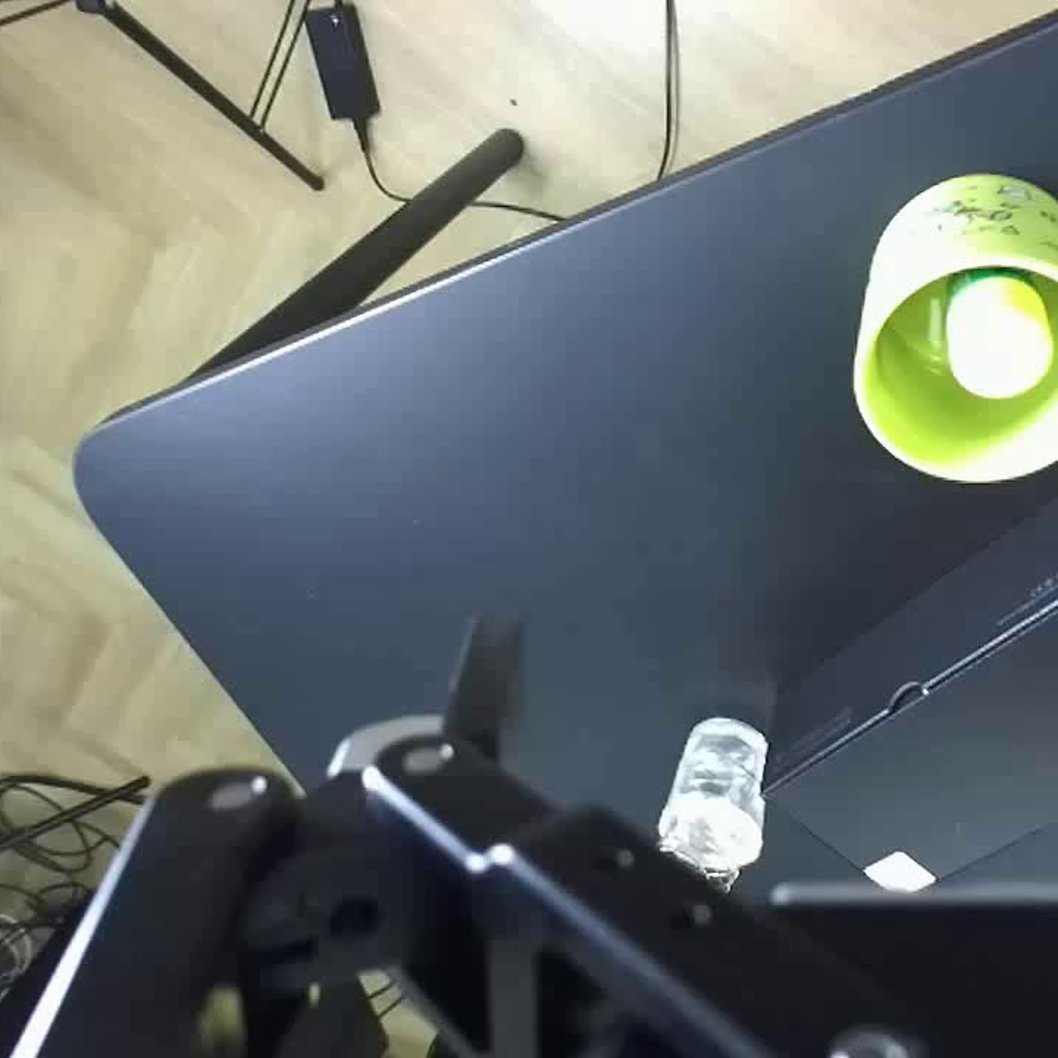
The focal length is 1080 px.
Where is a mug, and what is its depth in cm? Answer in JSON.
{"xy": [973, 222], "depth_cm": 37.4}
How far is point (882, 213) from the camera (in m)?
0.443
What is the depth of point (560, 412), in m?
0.534
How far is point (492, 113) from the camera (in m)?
1.231
